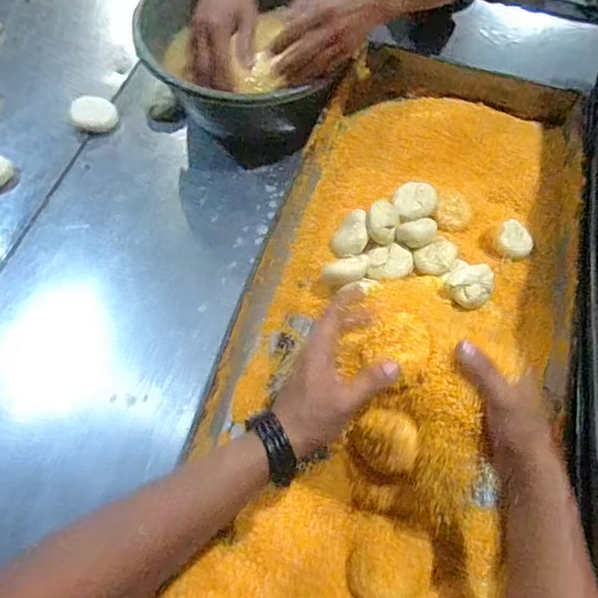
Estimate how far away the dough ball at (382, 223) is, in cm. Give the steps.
Edge pixels: (382, 199), (382, 245)
Real span ≈ 5.8 cm
Span in pixels = 245 - 199 = 46 px
Focal length ≈ 470 px
Depth = focal length × real span / span in pixels = 470 × 5.8 / 46 = 59.3 cm
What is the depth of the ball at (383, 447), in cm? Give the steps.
Edge pixels: (347, 443), (419, 443)
Real span ≈ 6.1 cm
Span in pixels = 419 - 347 = 72 px
Depth = focal length × real span / span in pixels = 470 × 6.1 / 72 = 39.8 cm
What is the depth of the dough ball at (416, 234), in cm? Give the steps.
Edge pixels: (395, 234), (436, 234)
Real span ≈ 5.2 cm
Span in pixels = 436 - 395 = 41 px
Depth = focal length × real span / span in pixels = 470 × 5.2 / 41 = 59.6 cm
